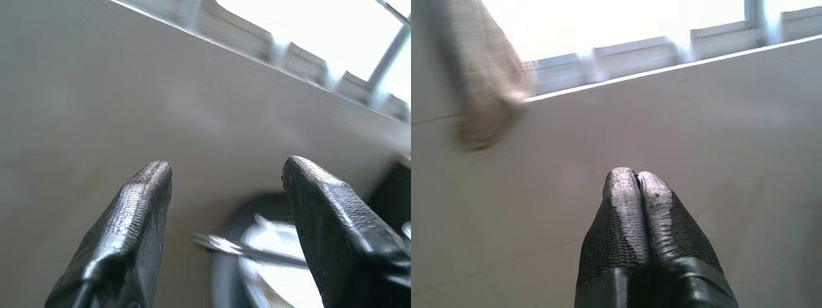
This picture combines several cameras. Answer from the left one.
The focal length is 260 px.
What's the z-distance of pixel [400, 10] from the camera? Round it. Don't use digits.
Twenty-four inches

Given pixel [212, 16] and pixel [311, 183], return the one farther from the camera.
Pixel [212, 16]

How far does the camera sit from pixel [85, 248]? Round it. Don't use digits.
Two inches

